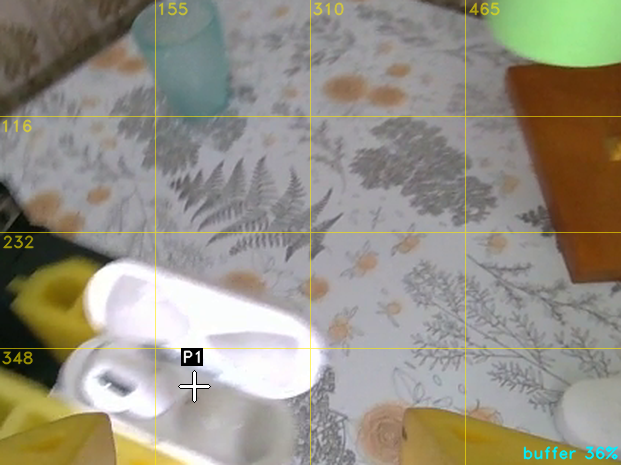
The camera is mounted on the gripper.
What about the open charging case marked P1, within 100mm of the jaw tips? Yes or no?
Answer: Yes.
